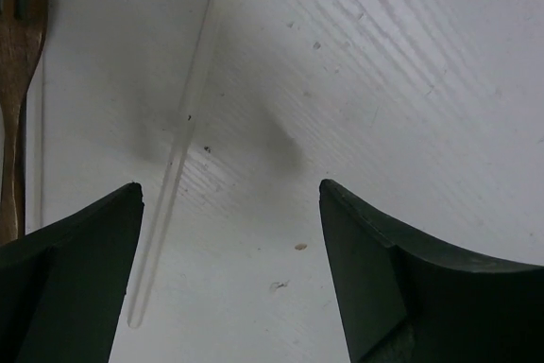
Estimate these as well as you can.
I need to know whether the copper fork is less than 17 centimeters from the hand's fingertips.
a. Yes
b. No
a
